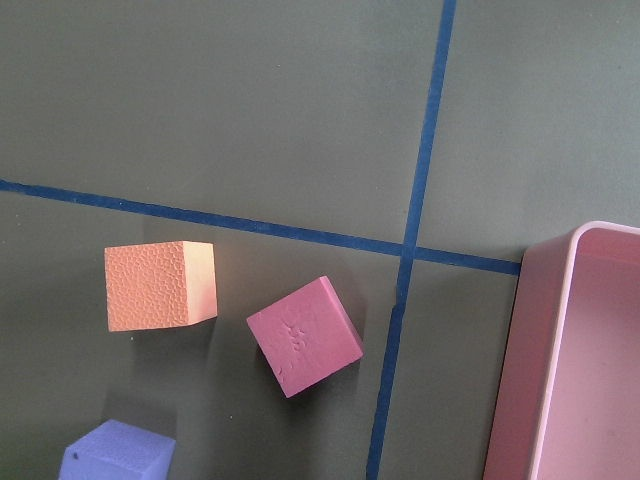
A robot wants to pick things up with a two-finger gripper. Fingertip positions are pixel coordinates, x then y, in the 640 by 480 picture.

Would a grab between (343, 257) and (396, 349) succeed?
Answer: No

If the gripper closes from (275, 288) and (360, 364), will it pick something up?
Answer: Yes

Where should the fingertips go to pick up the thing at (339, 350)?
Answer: [[262, 356], [358, 303]]

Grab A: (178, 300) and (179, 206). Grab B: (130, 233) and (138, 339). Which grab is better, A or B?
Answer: B

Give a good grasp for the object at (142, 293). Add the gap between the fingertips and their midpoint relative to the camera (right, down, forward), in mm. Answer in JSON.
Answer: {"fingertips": [[162, 230], [174, 336]], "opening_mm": 82, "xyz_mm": [-118, 35, 357]}

